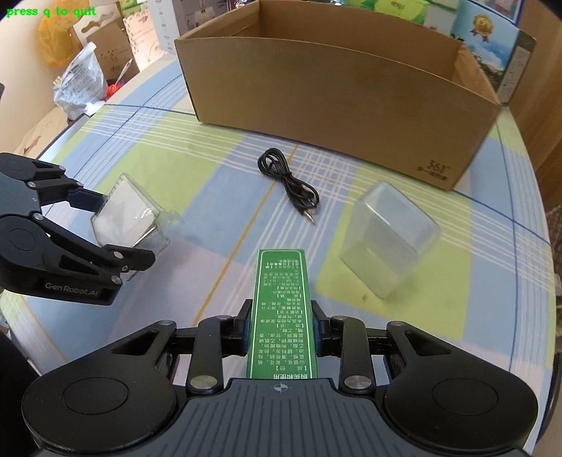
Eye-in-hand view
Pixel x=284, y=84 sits 8.9 inches from the camera.
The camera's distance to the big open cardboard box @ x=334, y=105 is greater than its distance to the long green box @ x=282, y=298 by 4.5 inches.
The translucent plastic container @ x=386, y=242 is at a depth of 6.2 inches.
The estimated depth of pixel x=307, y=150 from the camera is 11.5 inches.
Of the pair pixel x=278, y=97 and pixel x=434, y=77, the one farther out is pixel x=278, y=97.
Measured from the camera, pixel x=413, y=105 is 7.5 inches away.
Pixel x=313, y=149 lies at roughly 11.5 inches from the camera.
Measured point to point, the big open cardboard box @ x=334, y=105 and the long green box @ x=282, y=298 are 8.0 inches apart.
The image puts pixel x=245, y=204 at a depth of 10.1 inches.
